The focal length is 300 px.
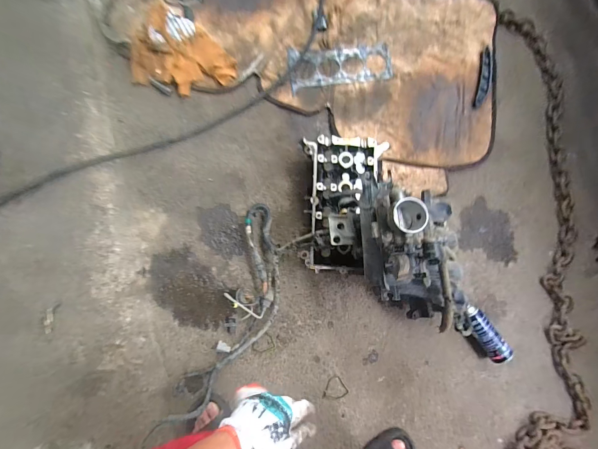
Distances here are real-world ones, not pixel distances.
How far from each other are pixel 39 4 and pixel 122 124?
448 mm

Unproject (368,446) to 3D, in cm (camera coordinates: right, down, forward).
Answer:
(18.5, 59.1, 79.0)

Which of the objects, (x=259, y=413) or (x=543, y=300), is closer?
(x=259, y=413)

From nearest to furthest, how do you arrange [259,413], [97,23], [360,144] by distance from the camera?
1. [259,413]
2. [360,144]
3. [97,23]

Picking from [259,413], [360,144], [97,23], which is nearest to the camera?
[259,413]

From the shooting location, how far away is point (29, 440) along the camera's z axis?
728mm

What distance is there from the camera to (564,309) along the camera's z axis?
2.747 ft

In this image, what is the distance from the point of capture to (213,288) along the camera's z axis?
829mm

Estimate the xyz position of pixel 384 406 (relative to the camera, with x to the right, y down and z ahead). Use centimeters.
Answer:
(23.2, 49.4, 80.5)

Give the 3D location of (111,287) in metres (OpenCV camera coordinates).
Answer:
(-0.499, 0.167, 0.789)

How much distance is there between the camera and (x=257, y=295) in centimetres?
81.3

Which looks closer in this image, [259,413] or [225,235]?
[259,413]

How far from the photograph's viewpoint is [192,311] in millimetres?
827

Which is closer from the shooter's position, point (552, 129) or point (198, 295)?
point (198, 295)

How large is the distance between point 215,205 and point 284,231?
21.7 cm

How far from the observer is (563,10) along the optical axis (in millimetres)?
1067

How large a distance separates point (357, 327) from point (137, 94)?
0.951 metres

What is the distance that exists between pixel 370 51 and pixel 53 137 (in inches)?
38.83

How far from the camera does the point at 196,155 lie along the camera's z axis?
886mm

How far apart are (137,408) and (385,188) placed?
0.807m

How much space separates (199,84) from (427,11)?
791 mm

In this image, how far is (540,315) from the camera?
84.5 cm
